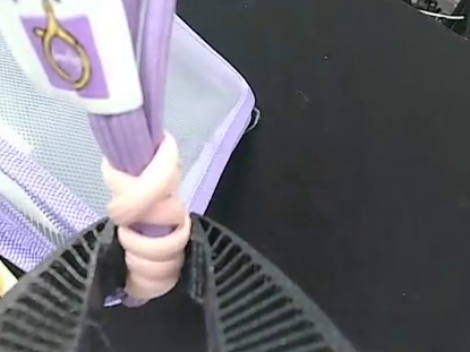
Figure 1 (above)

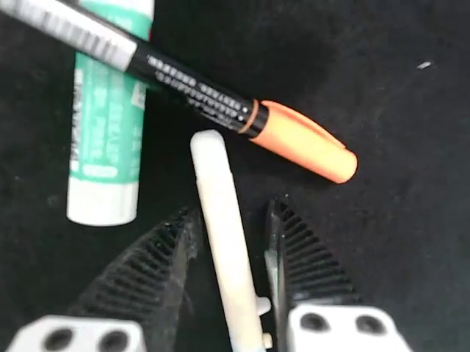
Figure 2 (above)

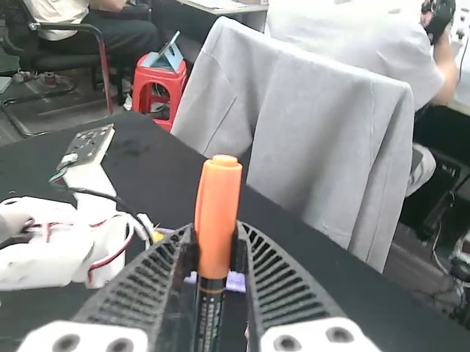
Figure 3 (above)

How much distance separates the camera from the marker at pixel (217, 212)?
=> 12.5 centimetres
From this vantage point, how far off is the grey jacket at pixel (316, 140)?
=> 74.6 centimetres
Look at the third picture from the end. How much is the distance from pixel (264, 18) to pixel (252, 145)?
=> 10.9 centimetres
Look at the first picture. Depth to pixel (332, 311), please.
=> 30.3 centimetres
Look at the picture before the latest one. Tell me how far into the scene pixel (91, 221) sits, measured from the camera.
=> 10.1 centimetres
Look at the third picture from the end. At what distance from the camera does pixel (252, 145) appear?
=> 33.0 centimetres
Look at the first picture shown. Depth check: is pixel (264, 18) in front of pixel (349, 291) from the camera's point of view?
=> nope
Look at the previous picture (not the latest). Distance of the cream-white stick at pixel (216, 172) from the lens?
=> 11.6 centimetres
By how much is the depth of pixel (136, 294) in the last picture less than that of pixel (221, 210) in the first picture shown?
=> 21.3 centimetres
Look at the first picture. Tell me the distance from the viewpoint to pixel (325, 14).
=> 39.9 centimetres
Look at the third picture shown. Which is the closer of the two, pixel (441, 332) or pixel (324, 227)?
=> pixel (441, 332)
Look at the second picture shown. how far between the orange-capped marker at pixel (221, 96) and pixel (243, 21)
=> 4.0 centimetres
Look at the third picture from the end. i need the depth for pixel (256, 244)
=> 30.4 centimetres
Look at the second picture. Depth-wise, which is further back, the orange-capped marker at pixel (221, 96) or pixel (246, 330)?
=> pixel (246, 330)
